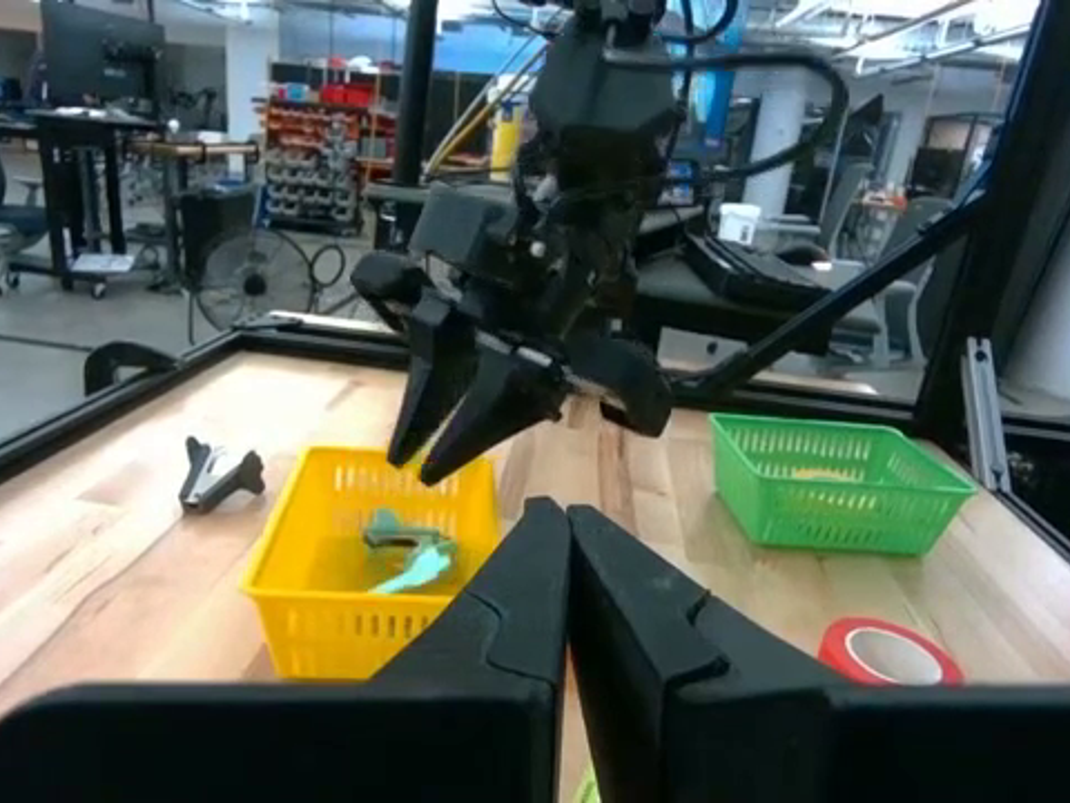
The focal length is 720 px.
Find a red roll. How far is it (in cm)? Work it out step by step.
Position in the image: (877, 650)
Opposite edges: (819, 651), (944, 651)
Span in the image = 944 - 819 = 125 px
Real span ≈ 6.5 cm
Distance from the camera = focal length × real span / span in the image = 720 × 6.5 / 125 = 37.4 cm
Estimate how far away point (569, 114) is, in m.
0.314
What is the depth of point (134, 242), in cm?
356.8
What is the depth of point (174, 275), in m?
3.516
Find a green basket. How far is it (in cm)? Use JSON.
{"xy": [828, 487], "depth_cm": 48.2}
